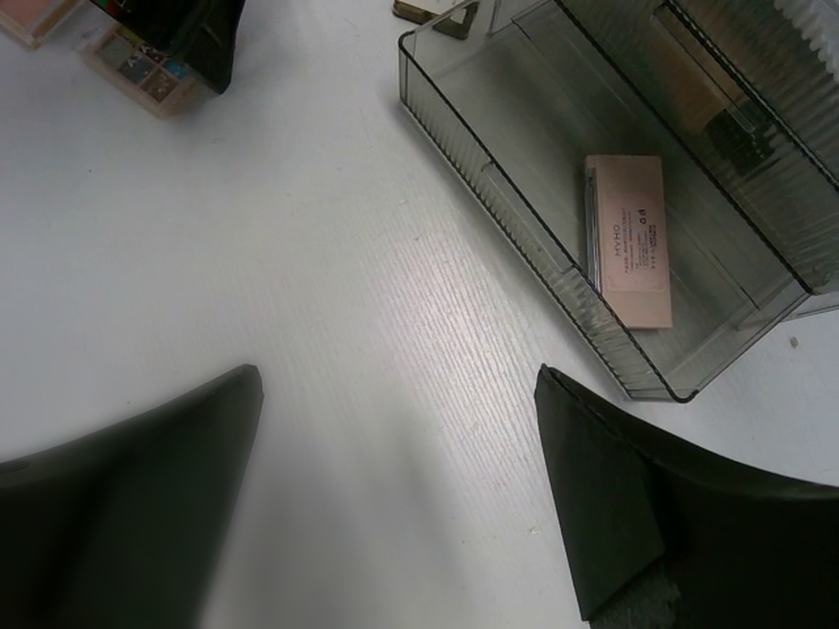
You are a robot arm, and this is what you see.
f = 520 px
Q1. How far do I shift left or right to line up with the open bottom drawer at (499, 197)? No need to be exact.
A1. Right: 5 cm.

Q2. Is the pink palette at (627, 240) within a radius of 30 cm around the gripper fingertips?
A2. Yep.

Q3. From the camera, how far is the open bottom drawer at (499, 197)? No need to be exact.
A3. 29 cm.

